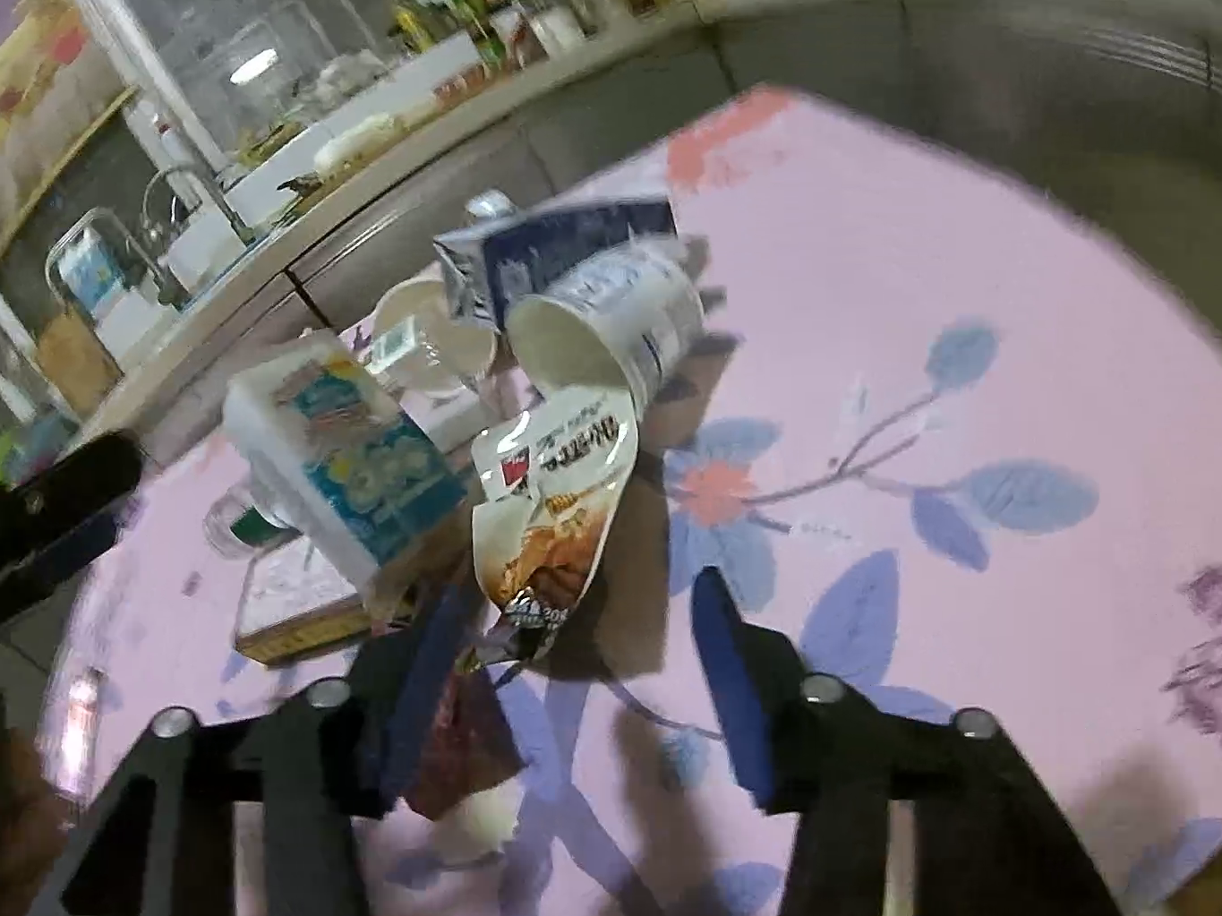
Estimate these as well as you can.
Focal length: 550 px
Q: The white paper cup @ (621, 319) — how wide is it in reality? Answer in a sentence.
A: A gripper closing on the white paper cup @ (621, 319) needs an opening of about 0.072m.
Q: depth of the white paper cup @ (621, 319)
Answer in a sentence.
A: In this image, the depth of the white paper cup @ (621, 319) is roughly 0.179m.
